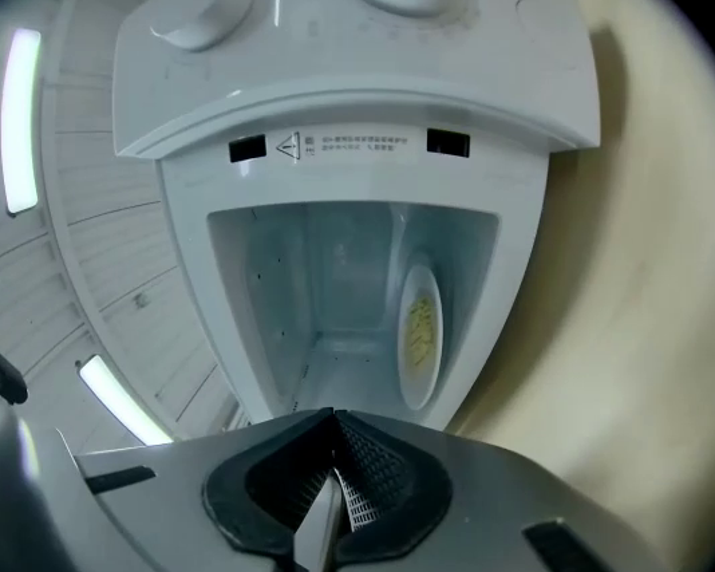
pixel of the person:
Not visible.
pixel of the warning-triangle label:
(346, 144)
